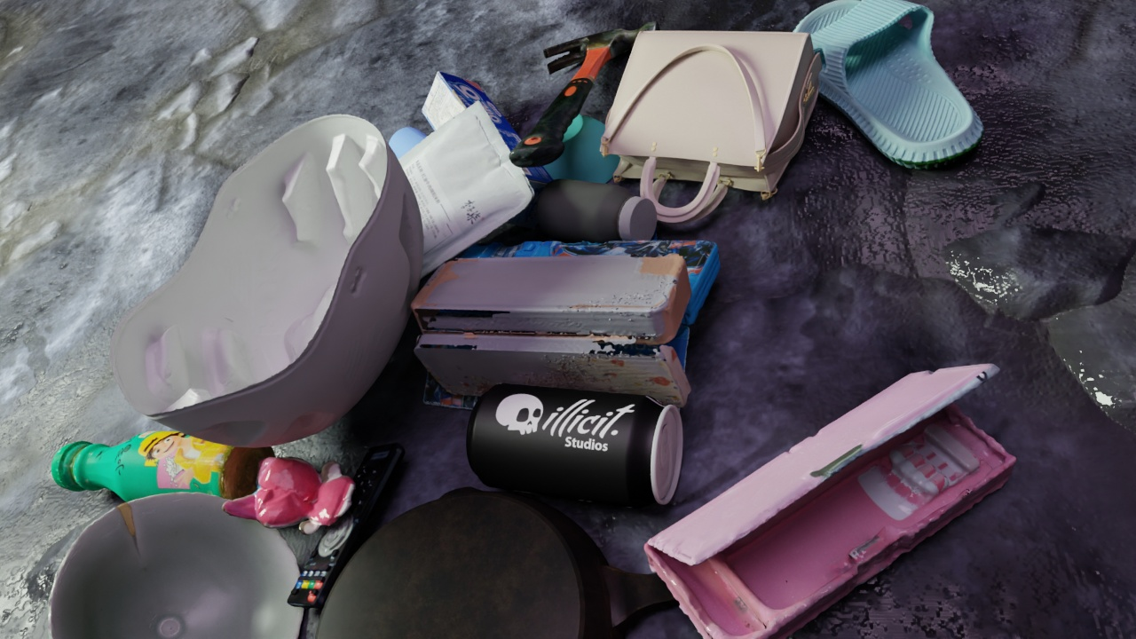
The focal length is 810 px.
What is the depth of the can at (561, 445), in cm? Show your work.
Edge pixels: (467, 437), (682, 456)
Actual span across the line of sight ≈ 15.9 cm
Apparent span = √((682 - 467)² + (456 - 437)²) = 216 px
Distance = focal length · actual span / apparent span = 810 · 15.9 / 216 = 59.6 cm
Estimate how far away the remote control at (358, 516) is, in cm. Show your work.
Edge pixels: (394, 443), (301, 607)
Actual span across the line of sight ≈ 14.9 cm
Apparent span = √((394 - 301)² + (607 - 443)²) = 189 px
Distance = focal length · actual span / apparent span = 810 · 14.9 / 189 = 63.9 cm
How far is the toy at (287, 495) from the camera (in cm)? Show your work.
Edge pixels: (226, 501), (338, 518)
Actual span across the line of sight ≈ 9.1 cm
Apparent span = √((338 - 226)² + (518 - 501)²) = 113 px
Distance = focal length · actual span / apparent span = 810 · 9.1 / 113 = 65.2 cm
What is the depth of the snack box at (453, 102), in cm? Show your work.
Edge pixels: (426, 97), (552, 179)
Actual span across the line of sight ≈ 15.9 cm
Apparent span = √((552 - 426)² + (179 - 97)²) = 150 px
Distance = focal length · actual span / apparent span = 810 · 15.9 / 150 = 85.9 cm
